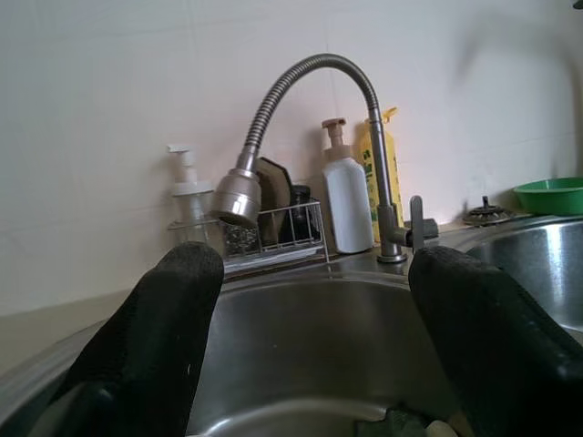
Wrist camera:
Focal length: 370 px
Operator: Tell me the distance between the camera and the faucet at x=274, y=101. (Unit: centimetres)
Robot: Maybe 34.4 cm.
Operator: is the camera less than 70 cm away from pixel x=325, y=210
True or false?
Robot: true
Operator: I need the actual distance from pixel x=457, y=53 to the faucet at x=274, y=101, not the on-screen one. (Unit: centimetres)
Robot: approx 39.9 cm
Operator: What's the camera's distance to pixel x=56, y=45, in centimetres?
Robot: 47.9 cm from the camera.
